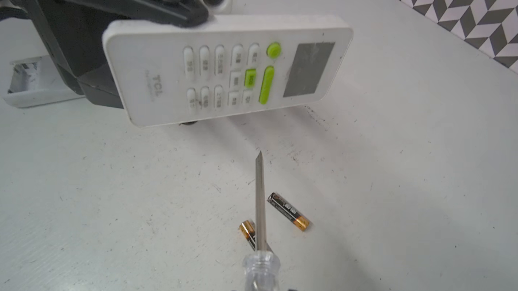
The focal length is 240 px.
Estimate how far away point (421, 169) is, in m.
0.257
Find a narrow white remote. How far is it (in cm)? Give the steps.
Location: (244, 64)
Endpoints: (112, 74), (340, 63)
Apparent span = √((340 - 112)² + (74 - 63)²) = 228 px
True span ≈ 11.3 cm
Distance = focal length · true span / apparent span = 240 · 11.3 / 228 = 11.9 cm
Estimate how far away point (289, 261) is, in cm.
20.8
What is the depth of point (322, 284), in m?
0.200
